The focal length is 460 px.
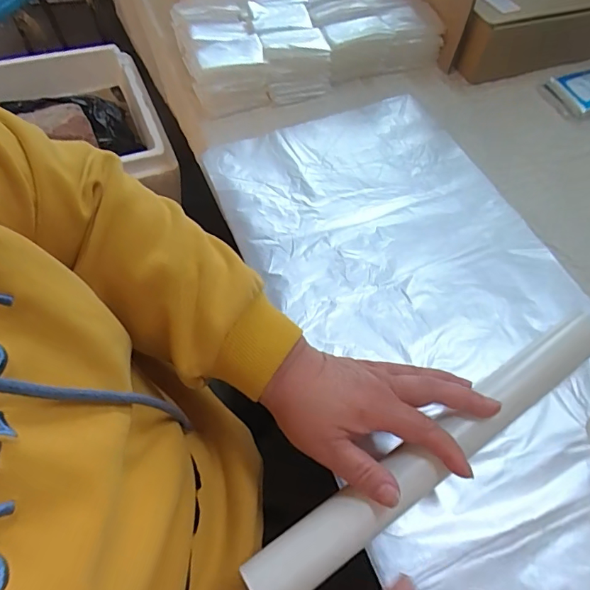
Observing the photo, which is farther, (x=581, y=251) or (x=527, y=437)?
(x=581, y=251)

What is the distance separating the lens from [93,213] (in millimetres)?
322

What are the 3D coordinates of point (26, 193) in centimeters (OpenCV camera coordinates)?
(-16.3, -6.2, 27.8)

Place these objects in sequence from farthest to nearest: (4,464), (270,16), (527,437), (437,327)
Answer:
(270,16), (437,327), (527,437), (4,464)

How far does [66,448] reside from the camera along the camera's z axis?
22.1 cm

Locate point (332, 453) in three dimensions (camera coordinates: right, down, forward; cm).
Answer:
(2.7, 11.2, 32.9)

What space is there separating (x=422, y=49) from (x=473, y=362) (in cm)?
45.2

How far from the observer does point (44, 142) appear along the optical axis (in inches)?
12.16

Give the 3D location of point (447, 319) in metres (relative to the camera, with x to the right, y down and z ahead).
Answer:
(0.148, 0.023, 0.447)

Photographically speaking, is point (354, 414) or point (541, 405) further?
point (541, 405)

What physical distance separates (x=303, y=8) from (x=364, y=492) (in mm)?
628

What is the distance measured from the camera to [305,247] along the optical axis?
488 mm

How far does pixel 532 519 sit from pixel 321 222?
330 mm

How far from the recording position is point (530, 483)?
0.369 m

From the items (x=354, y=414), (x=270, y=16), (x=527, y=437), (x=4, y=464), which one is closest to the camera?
(x=4, y=464)

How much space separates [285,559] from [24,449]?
189 mm

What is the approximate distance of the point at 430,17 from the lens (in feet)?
2.106

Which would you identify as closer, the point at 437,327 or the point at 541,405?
the point at 541,405

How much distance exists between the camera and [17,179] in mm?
274

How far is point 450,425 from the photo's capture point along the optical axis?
0.360m

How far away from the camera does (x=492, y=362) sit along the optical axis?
1.391ft

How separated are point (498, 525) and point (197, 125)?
55.8cm

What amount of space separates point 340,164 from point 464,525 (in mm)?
397
